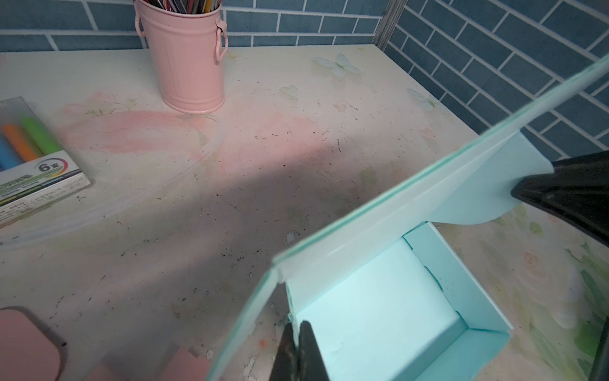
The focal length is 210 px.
Operator: What's the distance between the point at (x=257, y=200) and the point at (x=361, y=338)? In millimetres, please. Digits only.
Robot: 181
Operator: What depth does the camera see the point at (x=243, y=15) at? In millimetres, please. Digits only.
Robot: 450
Operator: What's the depth of the point at (x=54, y=164) in this frame? In millimetres, please. Digits only.
Robot: 216
Operator: Quick one: the point at (x=75, y=330) or the point at (x=257, y=200), which is farther out from the camera?
Robot: point at (x=257, y=200)
Operator: In three-dimensional space, how far apart are the point at (x=54, y=164) and the point at (x=75, y=330)? In millimetres, please. Digits only.
Robot: 156
